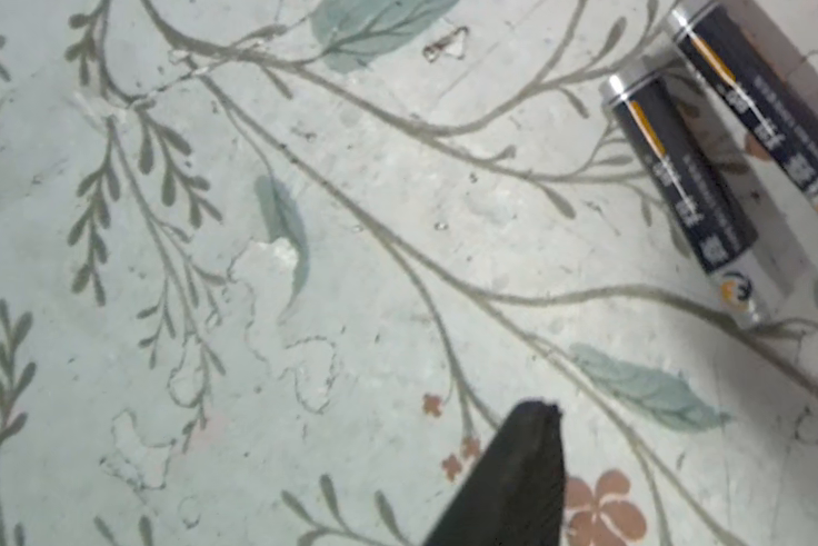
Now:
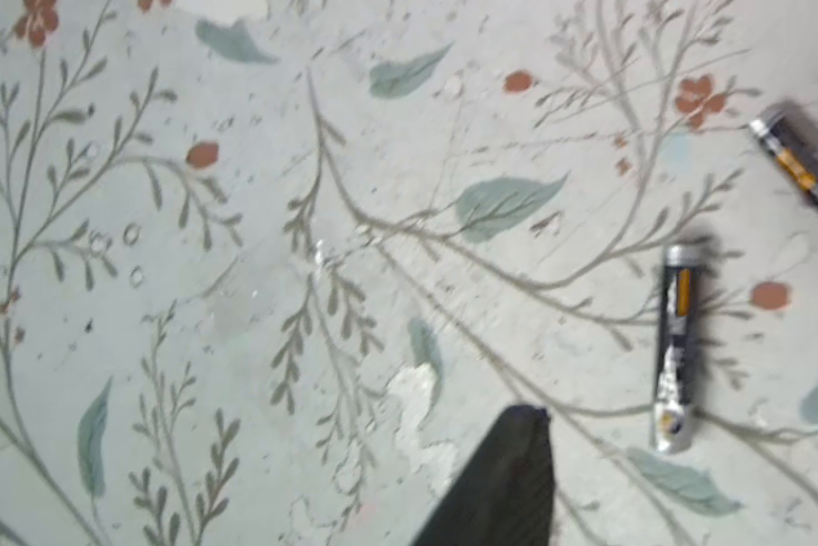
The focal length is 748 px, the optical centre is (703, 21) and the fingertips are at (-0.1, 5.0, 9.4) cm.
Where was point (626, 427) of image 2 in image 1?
[569, 318]
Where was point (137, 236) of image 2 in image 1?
out of view
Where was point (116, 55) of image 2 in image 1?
out of view
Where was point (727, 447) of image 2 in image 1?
[710, 343]
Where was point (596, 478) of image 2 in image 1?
[528, 384]
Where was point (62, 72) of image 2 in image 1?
out of view
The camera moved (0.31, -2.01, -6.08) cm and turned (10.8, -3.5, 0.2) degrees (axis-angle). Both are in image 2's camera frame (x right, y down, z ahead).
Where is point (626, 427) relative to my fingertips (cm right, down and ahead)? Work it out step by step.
Match in image 1: (569, 318)
Lens distortion: small, but non-square pixels can throw off triangulation
Depth by eye ≈ 17.8 cm
Right of the camera ≈ -1.8 cm
Down from the camera ≈ 9.1 cm
Offset = (right, down, depth) − fingertips = (-1.8, 9.1, 17.8) − (-0.1, 5.0, 9.4) = (-1.7, 4.1, 8.4) cm
If I closed now, would that point be between the fingertips? no
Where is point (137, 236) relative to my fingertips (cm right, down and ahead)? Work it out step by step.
Match in image 1: out of view, so can't triangulate
Depth by eye ≈ 21.8 cm
Right of the camera ≈ -16.6 cm
Down from the camera ≈ 5.9 cm
Offset = (right, down, depth) − fingertips = (-16.6, 5.9, 21.8) − (-0.1, 5.0, 9.4) = (-16.5, 0.9, 12.4) cm
If I closed now, would that point be between the fingertips? no
